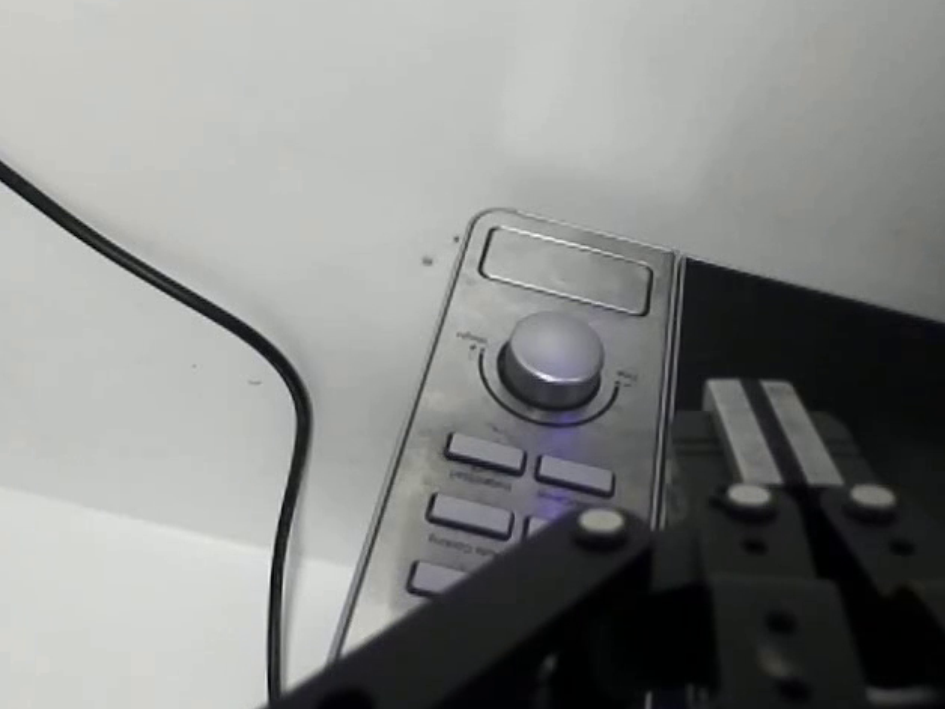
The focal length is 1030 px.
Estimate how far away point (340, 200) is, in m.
0.402
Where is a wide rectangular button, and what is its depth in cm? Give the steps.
Location: (560, 471)
Edges: (538, 467), (613, 484)
Size in the image = sqrt((613 - 538)^2 + (484 - 467)^2) = 77 px
Actual size ≈ 2.2 cm
Distance from the camera = focal length * actual size / size in the image = 1030 * 2.2 / 77 = 29.4 cm
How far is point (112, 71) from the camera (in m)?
0.374
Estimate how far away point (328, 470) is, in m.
0.533
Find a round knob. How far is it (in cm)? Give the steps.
Location: (546, 362)
Edges: (500, 360), (602, 360)
Size in the image = 602 - 500 = 102 px
Actual size ≈ 3.2 cm
Distance from the camera = focal length * actual size / size in the image = 1030 * 3.2 / 102 = 32.3 cm
